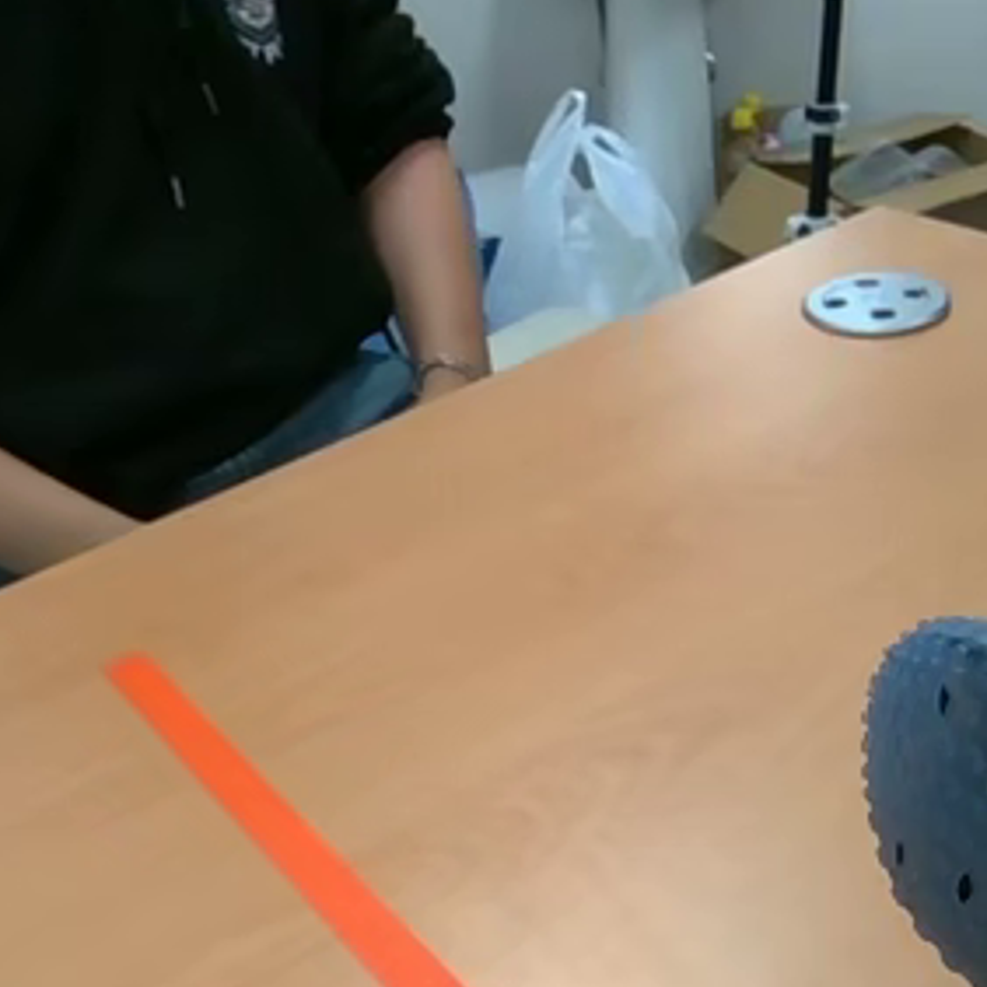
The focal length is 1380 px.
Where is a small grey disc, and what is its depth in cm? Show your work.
Pixel: (866, 306)
Edge pixels: (806, 306), (950, 306)
Size in the image = 950 - 806 = 144 px
Real size: about 7.5 cm
Depth = focal length * real size / size in the image = 1380 * 7.5 / 144 = 71.9 cm
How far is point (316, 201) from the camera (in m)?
0.967
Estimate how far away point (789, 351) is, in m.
0.743
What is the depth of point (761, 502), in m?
0.629
